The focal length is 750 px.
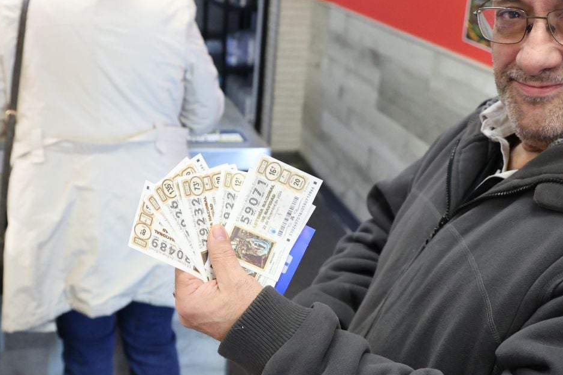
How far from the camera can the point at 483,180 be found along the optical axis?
1.40 meters

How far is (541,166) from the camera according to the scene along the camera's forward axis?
1.22 meters

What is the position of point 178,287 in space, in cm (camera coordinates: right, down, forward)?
(-17, 17, 124)

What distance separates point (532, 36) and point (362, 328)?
0.61 meters

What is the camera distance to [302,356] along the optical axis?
3.64ft

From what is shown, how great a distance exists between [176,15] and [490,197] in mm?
1447

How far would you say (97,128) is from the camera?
7.84 feet

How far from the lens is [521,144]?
1471mm

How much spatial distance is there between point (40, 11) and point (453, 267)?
1612 millimetres

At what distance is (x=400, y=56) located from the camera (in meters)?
4.74

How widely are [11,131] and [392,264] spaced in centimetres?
152

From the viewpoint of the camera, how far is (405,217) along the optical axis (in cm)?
157

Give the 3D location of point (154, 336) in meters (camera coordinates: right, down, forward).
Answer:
(-0.47, 0.56, 2.77)

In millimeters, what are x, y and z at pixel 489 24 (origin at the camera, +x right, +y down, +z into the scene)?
(370, -293, 1383)

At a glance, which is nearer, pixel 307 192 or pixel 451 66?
pixel 307 192

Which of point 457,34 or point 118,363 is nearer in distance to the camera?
point 118,363

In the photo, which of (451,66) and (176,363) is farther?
(451,66)

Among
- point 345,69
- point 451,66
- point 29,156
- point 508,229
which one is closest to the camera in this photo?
point 508,229

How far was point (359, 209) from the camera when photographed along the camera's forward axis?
5.55 meters

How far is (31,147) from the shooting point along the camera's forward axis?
7.84 ft

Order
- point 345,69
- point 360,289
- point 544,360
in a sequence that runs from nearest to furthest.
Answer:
point 544,360
point 360,289
point 345,69

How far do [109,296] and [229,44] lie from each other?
508 cm

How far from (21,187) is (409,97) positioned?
2792mm
